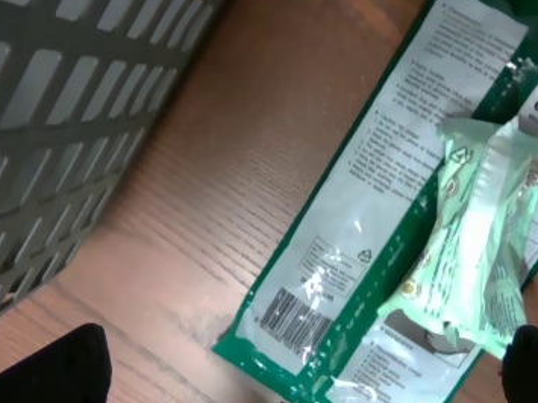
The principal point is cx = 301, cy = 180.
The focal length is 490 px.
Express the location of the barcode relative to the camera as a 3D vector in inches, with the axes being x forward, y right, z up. [11.6, -0.2, -3.4]
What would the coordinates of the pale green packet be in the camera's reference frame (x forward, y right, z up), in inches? [9.5, 3.0, -2.2]
